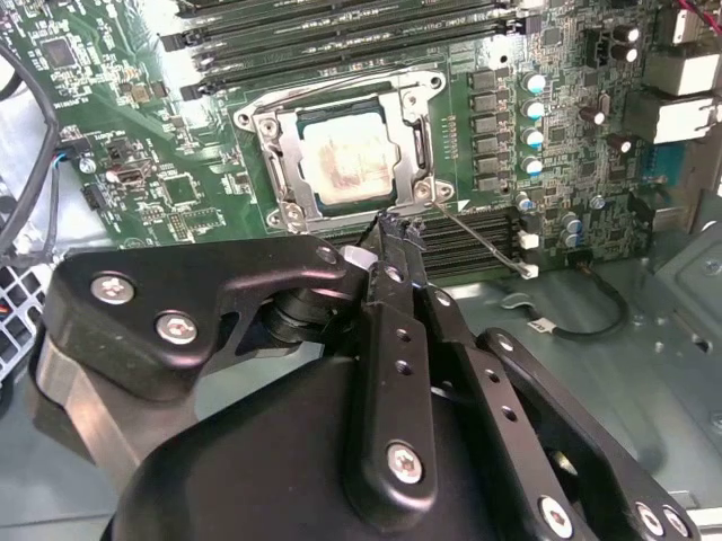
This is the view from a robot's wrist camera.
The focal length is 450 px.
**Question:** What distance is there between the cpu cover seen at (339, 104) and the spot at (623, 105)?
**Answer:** Approx. 13.8 cm.

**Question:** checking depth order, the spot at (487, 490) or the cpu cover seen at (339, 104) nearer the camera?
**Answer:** The spot at (487, 490).

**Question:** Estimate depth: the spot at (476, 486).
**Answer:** Approx. 7.3 cm.

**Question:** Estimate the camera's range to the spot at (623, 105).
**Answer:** Approx. 21.5 cm.

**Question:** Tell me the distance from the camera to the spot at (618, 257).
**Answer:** Approx. 26.2 cm.

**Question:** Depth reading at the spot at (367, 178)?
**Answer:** Approx. 22.7 cm.

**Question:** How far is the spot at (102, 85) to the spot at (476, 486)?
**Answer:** Approx. 23.1 cm.

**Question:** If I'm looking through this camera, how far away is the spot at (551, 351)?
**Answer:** Approx. 22.3 cm.

